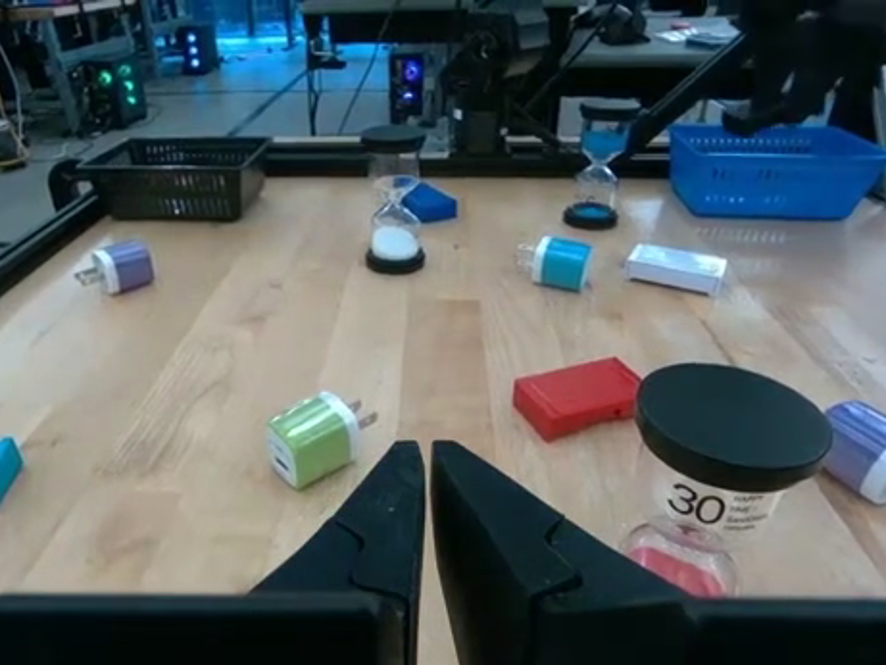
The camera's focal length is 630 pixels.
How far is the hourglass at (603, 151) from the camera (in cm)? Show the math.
Actual size ~ 10.3 cm
Opposite edges: (591, 230), (611, 101)
Apparent size = sqrt((611 - 591)**2 + (230 - 101)**2) = 131 px
Depth = focal length * actual size / apparent size = 630 * 10.3 / 131 = 49.5 cm
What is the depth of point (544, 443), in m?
0.301
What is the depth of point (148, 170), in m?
0.546
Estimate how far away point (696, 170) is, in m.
0.525
